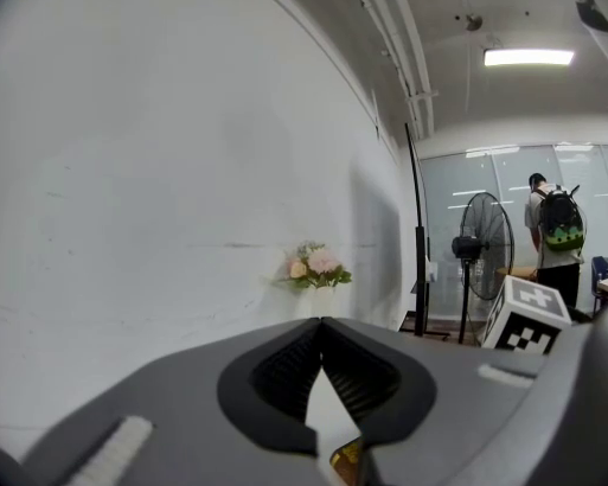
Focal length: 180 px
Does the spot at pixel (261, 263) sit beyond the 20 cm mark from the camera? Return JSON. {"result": true}
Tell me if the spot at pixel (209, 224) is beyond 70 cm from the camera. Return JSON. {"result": false}
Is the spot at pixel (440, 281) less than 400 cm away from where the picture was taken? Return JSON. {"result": true}
